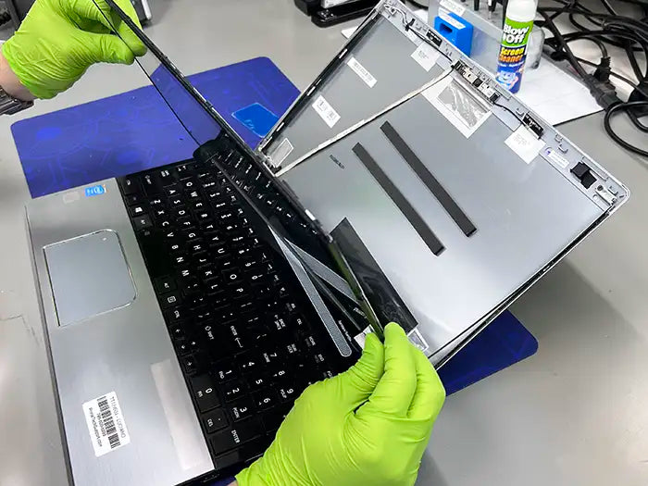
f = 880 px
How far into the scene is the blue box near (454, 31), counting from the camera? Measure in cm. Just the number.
101.7
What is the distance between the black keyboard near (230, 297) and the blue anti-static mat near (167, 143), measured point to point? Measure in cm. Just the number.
26.3
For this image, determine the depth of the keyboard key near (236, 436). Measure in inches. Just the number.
27.4
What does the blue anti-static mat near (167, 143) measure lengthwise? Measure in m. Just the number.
0.628
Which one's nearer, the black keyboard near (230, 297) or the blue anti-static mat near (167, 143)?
black keyboard
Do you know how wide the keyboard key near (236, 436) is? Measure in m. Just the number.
0.013
